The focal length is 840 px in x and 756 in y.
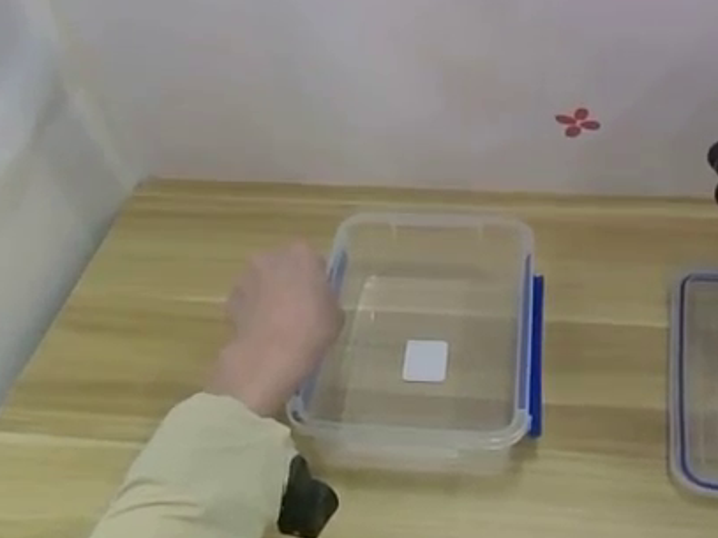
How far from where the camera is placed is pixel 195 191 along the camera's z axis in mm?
783

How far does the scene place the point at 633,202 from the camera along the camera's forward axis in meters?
0.71

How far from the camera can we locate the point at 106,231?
746 mm

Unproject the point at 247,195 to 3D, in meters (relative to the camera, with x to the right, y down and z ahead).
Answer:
(-0.101, -0.075, 0.784)

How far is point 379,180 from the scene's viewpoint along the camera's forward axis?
0.76 m

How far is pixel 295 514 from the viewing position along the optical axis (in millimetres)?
428

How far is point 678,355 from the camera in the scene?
0.57 metres

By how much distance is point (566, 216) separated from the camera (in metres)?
0.72

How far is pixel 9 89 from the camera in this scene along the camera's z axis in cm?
62.8

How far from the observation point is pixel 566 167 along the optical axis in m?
0.70
